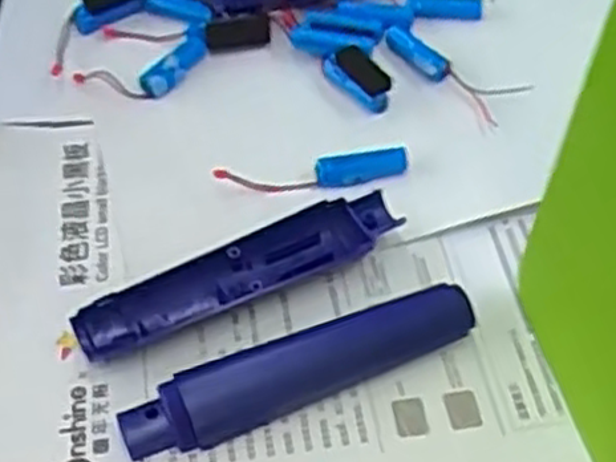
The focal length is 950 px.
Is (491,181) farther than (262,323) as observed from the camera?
Yes

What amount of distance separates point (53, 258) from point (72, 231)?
0.019 metres

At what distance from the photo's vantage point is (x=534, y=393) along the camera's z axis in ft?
1.409

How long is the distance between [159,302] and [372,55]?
0.206m

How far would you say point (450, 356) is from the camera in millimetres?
437

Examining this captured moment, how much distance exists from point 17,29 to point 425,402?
430 millimetres

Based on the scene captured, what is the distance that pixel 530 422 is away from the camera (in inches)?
16.42

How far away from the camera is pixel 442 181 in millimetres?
523

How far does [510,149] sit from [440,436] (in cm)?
18.7

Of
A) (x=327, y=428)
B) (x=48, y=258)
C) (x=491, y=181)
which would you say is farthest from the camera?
(x=491, y=181)

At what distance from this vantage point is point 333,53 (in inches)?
21.69

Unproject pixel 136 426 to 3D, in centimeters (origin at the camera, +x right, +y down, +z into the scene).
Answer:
(-7.4, 8.5, 40.9)

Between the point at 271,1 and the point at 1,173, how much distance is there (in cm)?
18.6

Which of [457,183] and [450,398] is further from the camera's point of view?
[457,183]

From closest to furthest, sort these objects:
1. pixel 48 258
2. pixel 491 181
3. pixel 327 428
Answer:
1. pixel 327 428
2. pixel 48 258
3. pixel 491 181

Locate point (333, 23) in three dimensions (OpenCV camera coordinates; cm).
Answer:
(1.6, -12.6, 58.0)

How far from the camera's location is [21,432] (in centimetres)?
41.2

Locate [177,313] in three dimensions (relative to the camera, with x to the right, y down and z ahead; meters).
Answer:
(-0.062, 0.040, 0.455)

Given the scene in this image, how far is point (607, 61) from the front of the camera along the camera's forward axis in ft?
1.172

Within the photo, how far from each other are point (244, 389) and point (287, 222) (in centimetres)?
9.6

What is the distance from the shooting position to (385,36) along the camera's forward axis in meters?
0.569

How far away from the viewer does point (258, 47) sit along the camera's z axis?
0.574 m

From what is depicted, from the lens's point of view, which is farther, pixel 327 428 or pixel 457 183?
pixel 457 183
